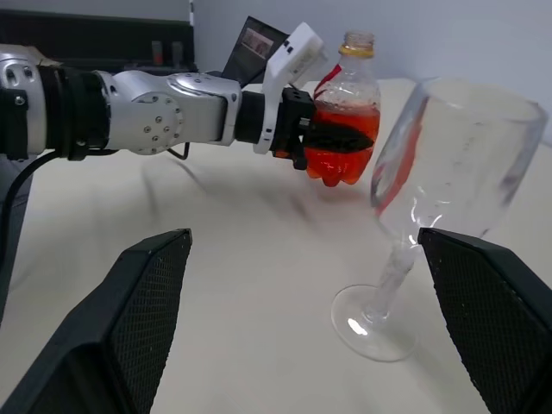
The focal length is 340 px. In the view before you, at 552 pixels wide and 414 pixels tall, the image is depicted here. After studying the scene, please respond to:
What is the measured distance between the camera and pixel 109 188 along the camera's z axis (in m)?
0.364

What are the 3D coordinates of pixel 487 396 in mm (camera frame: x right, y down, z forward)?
(46, 41, 71)

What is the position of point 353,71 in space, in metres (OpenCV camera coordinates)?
(0.079, -0.130, 0.325)

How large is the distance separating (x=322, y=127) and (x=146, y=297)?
0.289 m

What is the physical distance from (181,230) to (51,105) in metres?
0.210

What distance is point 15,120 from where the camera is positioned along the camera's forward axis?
230mm

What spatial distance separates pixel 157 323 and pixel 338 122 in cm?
29.4

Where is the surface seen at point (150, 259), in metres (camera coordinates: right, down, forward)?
(-0.026, 0.011, 0.072)

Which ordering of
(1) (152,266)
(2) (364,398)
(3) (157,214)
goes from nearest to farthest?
(1) (152,266), (2) (364,398), (3) (157,214)

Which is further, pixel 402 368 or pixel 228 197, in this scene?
pixel 228 197

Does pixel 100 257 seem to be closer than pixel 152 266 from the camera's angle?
No

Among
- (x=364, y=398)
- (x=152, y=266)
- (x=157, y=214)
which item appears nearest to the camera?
(x=152, y=266)

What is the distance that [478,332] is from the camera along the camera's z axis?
0.075 meters

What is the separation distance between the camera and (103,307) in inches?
2.40

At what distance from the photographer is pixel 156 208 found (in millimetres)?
348

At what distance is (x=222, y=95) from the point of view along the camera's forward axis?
0.305 metres

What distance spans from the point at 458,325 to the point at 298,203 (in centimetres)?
29.4

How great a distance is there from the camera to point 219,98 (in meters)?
0.305

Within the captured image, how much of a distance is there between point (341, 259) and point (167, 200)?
0.618 feet

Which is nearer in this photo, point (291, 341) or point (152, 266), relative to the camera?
point (152, 266)

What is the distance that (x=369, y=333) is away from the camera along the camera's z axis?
0.253 metres

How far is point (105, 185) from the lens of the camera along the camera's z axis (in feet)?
1.209

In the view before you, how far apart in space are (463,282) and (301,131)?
10.61 inches
